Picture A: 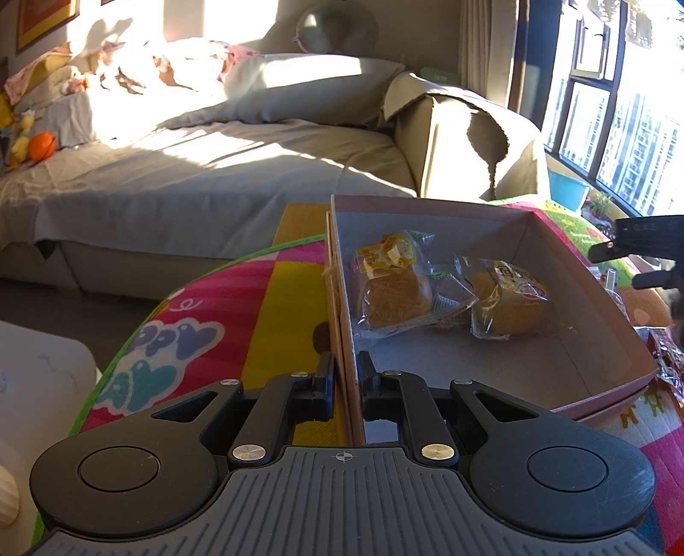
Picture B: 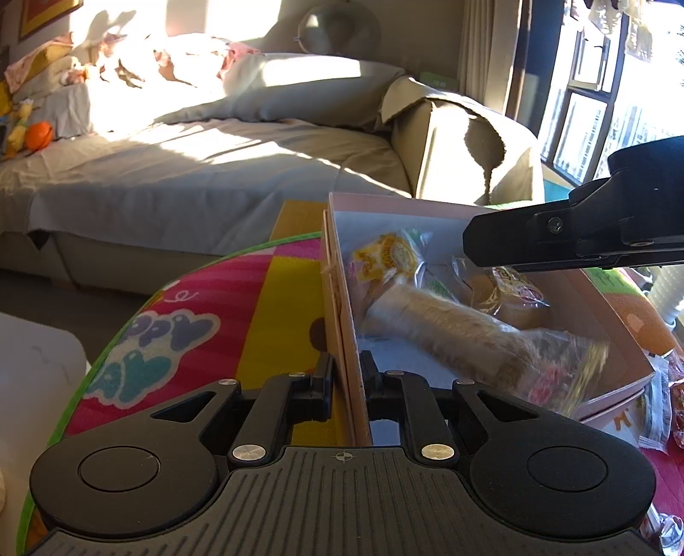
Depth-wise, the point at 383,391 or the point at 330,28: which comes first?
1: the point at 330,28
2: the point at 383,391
2
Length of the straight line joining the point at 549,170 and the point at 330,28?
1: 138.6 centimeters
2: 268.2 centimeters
2
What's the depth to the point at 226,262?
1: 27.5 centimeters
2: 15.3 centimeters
1
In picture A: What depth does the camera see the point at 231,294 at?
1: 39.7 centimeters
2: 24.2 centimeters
2
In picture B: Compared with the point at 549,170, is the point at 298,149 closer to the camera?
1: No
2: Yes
2
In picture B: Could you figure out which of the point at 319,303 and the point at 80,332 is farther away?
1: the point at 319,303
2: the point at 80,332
2
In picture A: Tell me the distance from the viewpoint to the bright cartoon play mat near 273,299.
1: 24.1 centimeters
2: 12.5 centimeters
1
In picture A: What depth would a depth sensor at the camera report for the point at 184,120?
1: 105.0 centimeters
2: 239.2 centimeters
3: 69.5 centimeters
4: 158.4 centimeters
1
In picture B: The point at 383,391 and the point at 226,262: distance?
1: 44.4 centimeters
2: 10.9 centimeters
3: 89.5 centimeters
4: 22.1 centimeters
4
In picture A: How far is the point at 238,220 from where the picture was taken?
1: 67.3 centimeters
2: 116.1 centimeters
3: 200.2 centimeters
1
